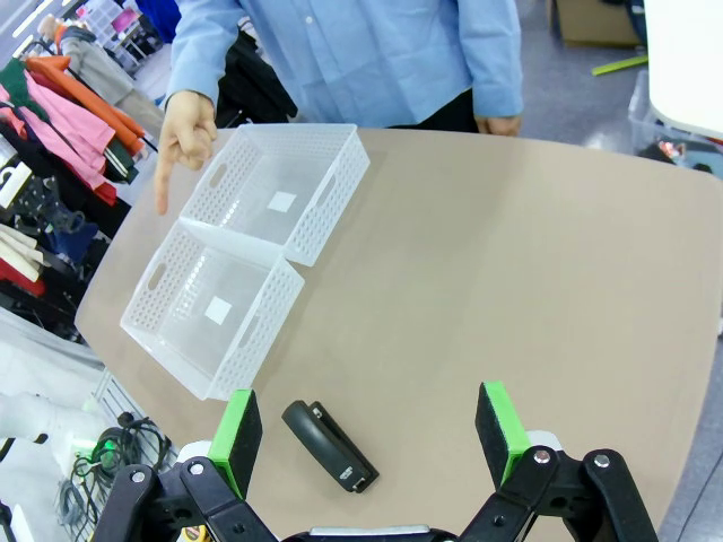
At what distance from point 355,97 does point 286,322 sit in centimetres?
37.4

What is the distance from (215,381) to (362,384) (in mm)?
178

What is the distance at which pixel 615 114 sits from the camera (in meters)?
1.477

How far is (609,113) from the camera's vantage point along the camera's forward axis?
1.491 m

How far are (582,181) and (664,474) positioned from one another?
347 millimetres

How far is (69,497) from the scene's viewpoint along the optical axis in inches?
30.87

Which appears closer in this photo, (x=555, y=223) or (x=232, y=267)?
(x=555, y=223)

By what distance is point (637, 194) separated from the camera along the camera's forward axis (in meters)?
0.402

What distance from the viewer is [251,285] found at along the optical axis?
2.011ft

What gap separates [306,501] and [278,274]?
28.0 centimetres

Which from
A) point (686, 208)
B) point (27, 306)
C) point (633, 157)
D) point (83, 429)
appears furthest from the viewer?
point (27, 306)

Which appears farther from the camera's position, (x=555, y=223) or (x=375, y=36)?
(x=375, y=36)

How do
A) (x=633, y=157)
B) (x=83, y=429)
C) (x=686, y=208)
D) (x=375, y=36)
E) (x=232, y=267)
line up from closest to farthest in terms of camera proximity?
(x=686, y=208), (x=633, y=157), (x=375, y=36), (x=232, y=267), (x=83, y=429)

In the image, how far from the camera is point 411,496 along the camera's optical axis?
37.9 cm

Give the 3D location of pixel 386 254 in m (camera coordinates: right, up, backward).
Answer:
(0.032, 0.031, -0.526)

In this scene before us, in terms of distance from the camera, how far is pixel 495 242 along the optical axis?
464 mm

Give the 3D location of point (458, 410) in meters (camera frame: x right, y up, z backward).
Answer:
(0.099, -0.136, -0.400)

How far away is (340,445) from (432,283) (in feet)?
0.694

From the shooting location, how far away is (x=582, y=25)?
1.590 meters

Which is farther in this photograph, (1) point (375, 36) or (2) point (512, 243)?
(1) point (375, 36)

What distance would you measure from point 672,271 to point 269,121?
89.91 inches

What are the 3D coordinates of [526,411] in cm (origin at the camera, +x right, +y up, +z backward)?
(16.3, -13.1, -36.8)

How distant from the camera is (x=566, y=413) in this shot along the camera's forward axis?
0.348m
